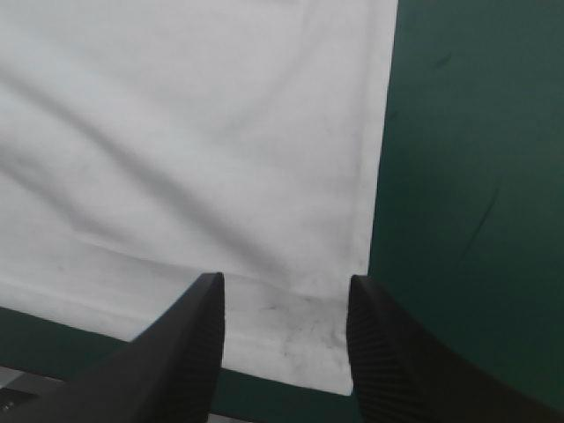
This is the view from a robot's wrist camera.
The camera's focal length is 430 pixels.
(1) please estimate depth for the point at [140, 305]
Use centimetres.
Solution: I'd say 25.3 centimetres.
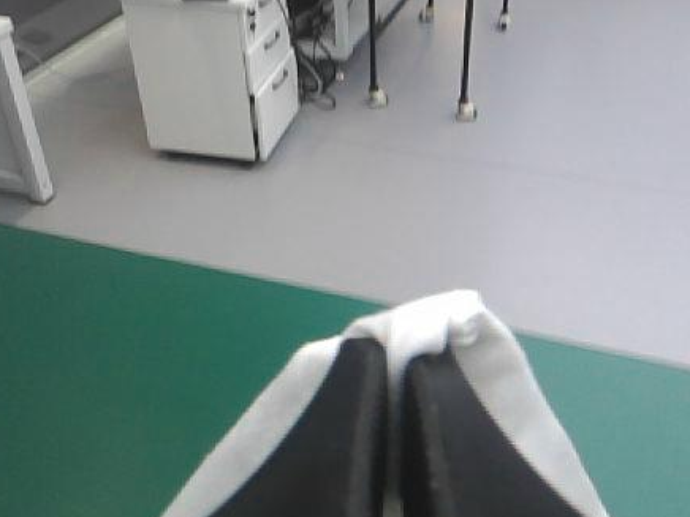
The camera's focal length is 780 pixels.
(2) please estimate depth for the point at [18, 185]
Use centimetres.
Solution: I'd say 244.2 centimetres.
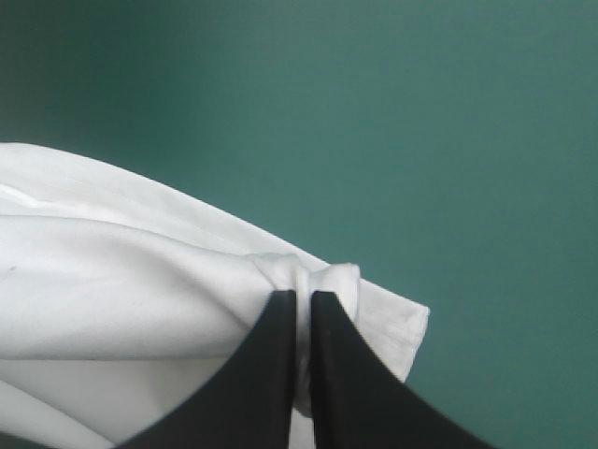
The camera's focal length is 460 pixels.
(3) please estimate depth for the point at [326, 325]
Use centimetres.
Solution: I'd say 9.8 centimetres.
